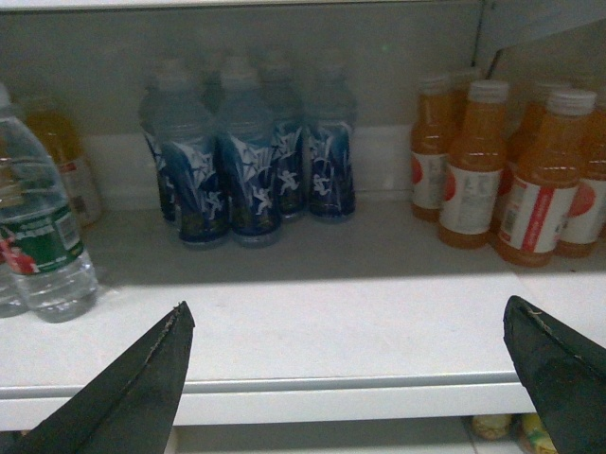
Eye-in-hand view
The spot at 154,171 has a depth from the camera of 57.0 centimeters.
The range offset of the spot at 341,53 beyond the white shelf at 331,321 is 8.5 centimeters.
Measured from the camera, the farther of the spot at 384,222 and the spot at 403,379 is the spot at 384,222.
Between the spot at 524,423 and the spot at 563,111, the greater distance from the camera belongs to the spot at 524,423.
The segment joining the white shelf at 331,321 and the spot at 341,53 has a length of 31.9 centimeters.
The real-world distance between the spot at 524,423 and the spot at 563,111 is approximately 41.8 centimeters.
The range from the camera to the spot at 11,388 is 31.6 centimeters.
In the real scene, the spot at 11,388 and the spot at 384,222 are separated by 44.7 centimeters, point to point.
